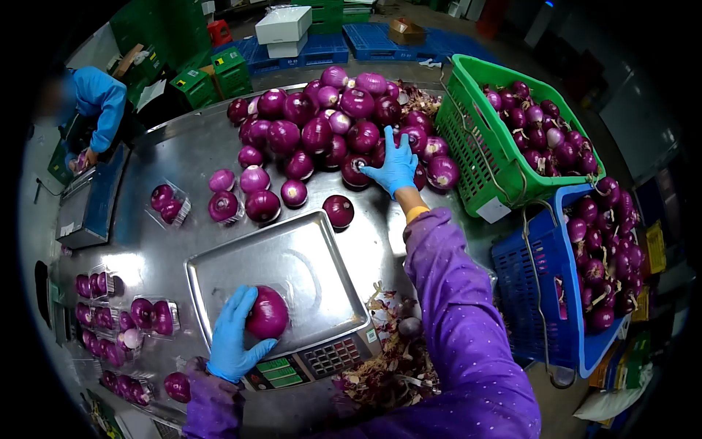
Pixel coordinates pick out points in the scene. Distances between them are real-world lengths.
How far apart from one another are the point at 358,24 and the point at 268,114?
3.14m

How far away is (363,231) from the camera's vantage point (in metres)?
0.57

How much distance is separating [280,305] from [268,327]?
0.04m

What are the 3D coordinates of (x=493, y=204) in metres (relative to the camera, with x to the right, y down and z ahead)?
(0.307, -0.024, 0.454)

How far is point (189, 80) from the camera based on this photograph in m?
1.02

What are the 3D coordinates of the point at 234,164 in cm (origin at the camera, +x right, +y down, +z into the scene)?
(-37.4, -15.3, 58.3)

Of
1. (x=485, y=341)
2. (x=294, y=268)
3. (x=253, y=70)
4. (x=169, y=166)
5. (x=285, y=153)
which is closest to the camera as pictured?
(x=485, y=341)

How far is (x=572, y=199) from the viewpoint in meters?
0.41

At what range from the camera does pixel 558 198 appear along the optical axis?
0.31 m

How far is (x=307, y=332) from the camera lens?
1.185 feet

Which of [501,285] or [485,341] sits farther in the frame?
[501,285]

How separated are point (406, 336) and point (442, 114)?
63.1cm

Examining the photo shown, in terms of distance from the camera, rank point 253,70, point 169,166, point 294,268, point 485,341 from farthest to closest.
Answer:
point 253,70 → point 169,166 → point 294,268 → point 485,341

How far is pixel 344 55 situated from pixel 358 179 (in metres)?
2.22

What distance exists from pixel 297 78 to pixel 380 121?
1.75 metres

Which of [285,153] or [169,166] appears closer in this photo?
[285,153]

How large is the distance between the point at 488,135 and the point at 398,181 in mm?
237

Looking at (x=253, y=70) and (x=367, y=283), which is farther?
(x=253, y=70)

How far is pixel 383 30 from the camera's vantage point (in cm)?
242.8

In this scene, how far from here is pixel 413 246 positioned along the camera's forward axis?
364 mm

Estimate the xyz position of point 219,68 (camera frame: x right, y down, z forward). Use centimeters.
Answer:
(-93.8, -98.2, 104.0)

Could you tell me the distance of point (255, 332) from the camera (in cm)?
29.4

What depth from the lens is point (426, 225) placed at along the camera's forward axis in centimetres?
36.0
